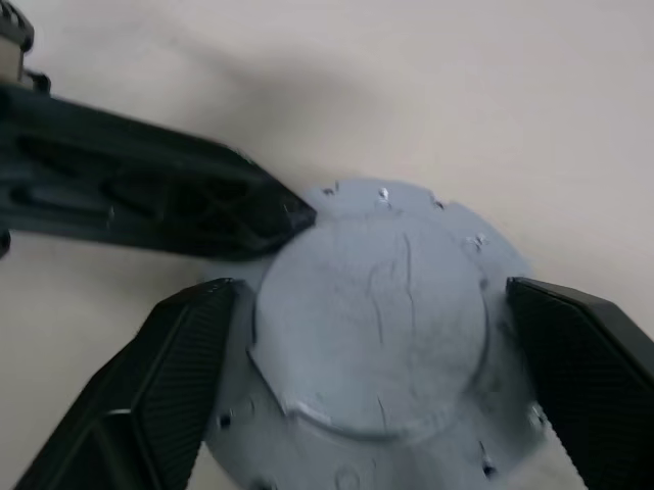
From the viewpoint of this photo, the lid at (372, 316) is 9.0 cm away.
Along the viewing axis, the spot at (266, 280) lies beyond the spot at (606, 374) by 3.3 cm.
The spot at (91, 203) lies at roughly 8.0 cm from the camera.
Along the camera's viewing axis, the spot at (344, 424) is 8.0 cm out.
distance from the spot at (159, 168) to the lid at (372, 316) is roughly 5.4 cm
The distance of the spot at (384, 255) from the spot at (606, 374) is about 4.9 cm.
